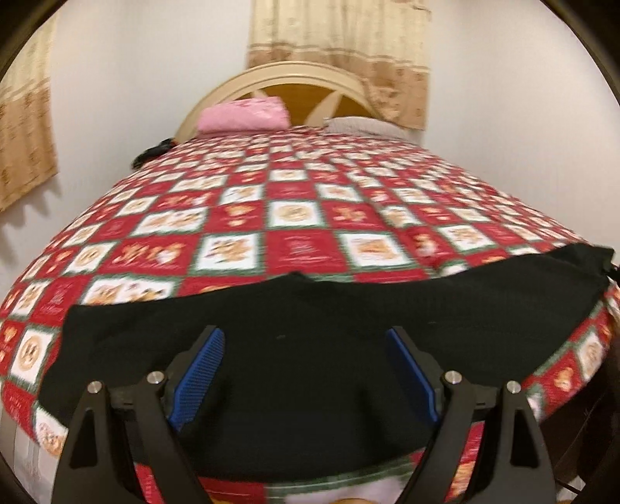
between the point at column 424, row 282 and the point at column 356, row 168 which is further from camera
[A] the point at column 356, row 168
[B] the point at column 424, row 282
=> A
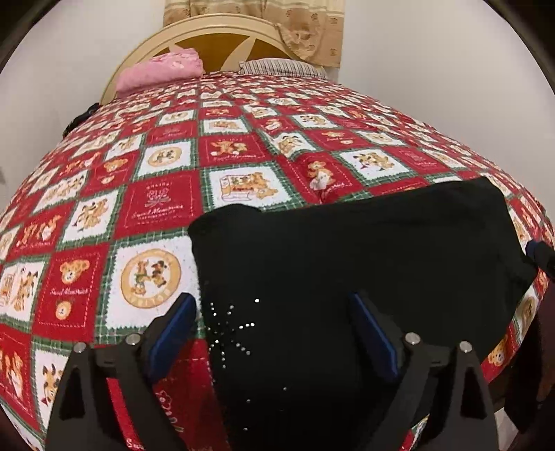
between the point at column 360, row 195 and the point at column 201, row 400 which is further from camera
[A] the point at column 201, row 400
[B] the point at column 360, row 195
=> B
